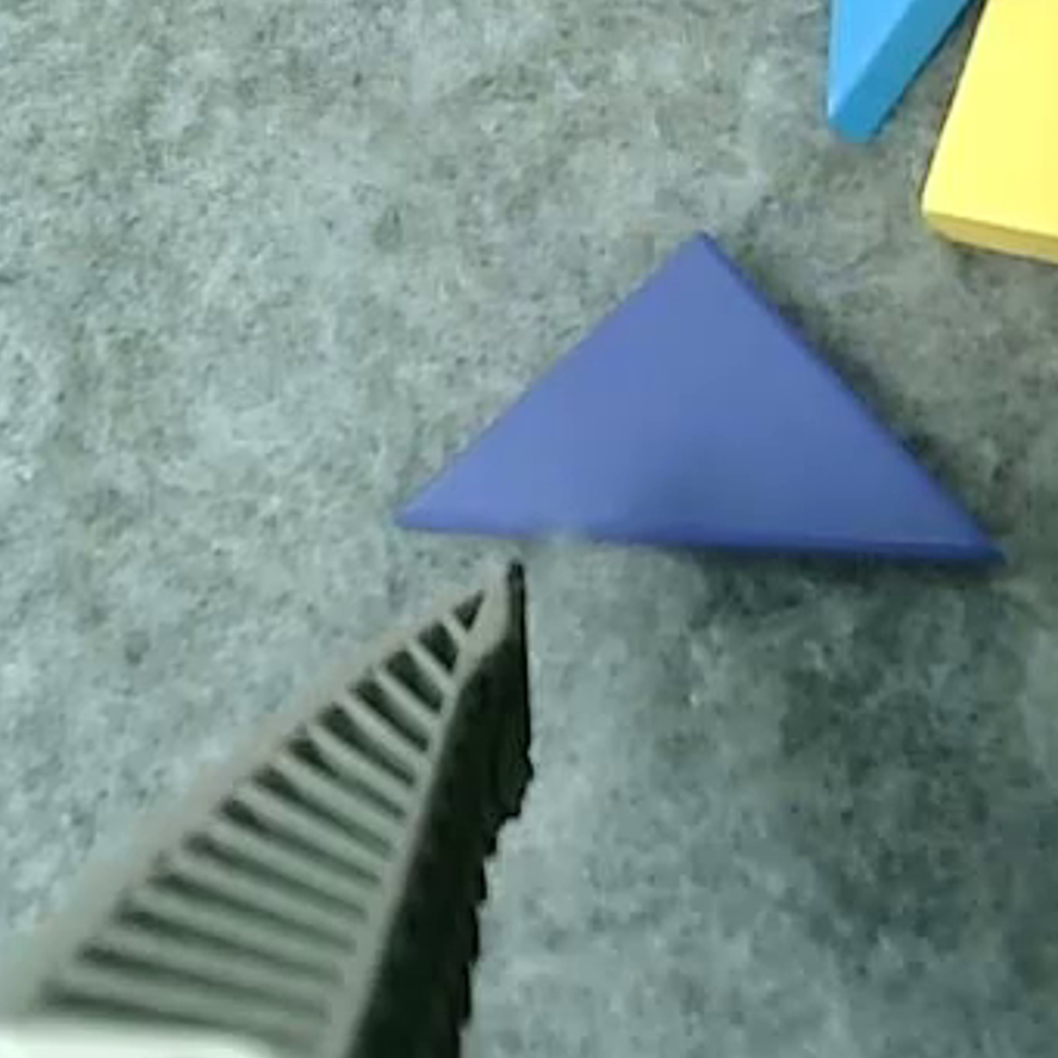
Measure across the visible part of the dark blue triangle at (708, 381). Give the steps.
Actual size: about 3.2 cm
Endpoints: (698, 547), (716, 250)
Apparent size = sqrt((716 - 698)^2 + (547 - 250)^2) = 298 px
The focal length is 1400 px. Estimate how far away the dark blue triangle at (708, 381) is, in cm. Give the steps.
Distance = focal length * actual size / apparent size = 1400 * 3.2 / 298 = 15.0 cm
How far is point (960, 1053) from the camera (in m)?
0.135
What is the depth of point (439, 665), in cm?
11.1
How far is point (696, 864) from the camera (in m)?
0.147
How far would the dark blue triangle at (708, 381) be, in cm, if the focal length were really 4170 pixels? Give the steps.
Distance = focal length * actual size / apparent size = 4170 * 3.2 / 298 = 44.8 cm
